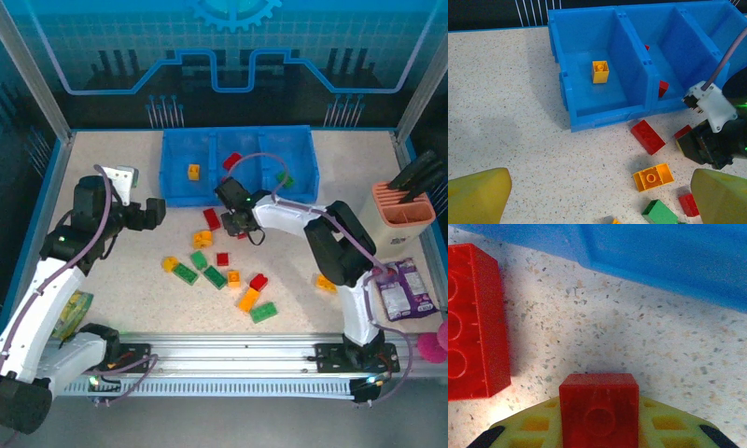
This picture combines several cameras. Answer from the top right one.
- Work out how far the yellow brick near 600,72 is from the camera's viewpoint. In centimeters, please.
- About 39.3 cm from the camera.
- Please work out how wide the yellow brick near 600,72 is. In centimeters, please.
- My estimate is 3.7 cm.
